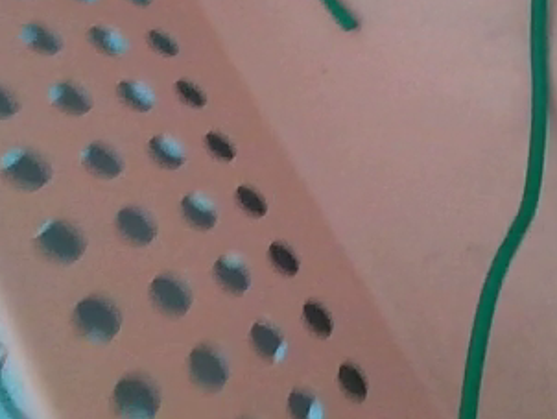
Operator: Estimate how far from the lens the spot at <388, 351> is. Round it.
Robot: About 6 inches.
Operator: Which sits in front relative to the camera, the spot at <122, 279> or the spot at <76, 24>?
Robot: The spot at <122, 279>.
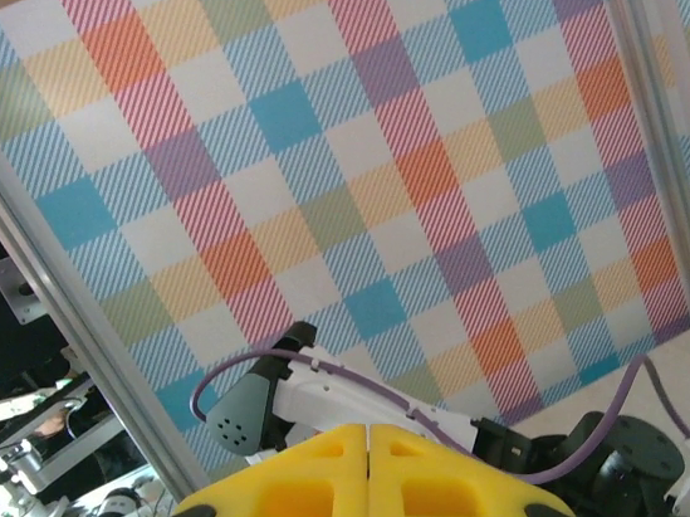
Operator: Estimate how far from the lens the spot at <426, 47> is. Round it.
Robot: About 31 inches.
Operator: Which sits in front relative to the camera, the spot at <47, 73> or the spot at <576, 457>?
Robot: The spot at <576, 457>.
